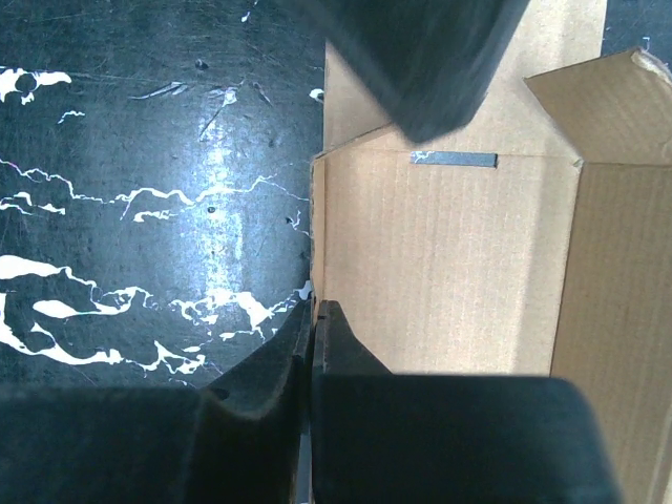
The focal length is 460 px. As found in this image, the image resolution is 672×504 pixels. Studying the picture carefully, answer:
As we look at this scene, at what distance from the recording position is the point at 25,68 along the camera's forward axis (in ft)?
0.489

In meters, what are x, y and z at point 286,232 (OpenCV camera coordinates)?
(-0.018, -0.007, 0.161)

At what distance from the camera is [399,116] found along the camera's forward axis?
0.077m

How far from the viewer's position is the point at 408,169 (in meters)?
0.155

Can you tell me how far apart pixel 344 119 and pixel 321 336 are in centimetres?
7.9

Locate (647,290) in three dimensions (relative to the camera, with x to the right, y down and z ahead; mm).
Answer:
(90, 11, 130)

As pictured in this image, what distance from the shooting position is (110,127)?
0.153 metres

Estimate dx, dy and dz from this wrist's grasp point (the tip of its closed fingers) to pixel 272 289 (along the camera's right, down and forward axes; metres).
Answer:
(-0.016, -0.006, 0.016)

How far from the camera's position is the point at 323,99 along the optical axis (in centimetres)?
15.2

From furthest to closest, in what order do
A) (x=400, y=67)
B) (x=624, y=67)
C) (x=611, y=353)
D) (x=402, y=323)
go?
1. (x=402, y=323)
2. (x=611, y=353)
3. (x=624, y=67)
4. (x=400, y=67)

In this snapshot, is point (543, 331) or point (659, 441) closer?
point (659, 441)

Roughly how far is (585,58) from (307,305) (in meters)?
0.121

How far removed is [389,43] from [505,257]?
11.3 centimetres

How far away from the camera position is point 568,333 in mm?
162

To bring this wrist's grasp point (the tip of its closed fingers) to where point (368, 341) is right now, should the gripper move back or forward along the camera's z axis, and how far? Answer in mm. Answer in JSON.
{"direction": "forward", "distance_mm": 20}

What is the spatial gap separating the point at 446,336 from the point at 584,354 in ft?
0.153

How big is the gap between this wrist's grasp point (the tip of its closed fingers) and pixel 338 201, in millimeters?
38

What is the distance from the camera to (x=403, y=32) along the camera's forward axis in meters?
0.065

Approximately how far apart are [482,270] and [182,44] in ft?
0.417

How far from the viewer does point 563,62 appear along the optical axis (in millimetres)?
148

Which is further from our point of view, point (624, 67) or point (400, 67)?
point (624, 67)

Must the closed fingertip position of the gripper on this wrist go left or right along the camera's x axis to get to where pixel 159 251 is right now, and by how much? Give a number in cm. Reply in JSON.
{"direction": "left", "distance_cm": 5.6}

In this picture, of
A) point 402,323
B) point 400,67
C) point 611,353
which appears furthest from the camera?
point 402,323

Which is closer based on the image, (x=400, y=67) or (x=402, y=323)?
(x=400, y=67)

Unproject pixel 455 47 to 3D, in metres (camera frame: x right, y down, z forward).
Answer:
(0.017, -0.030, 0.067)

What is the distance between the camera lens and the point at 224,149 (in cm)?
15.5

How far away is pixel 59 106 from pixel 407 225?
0.124 metres
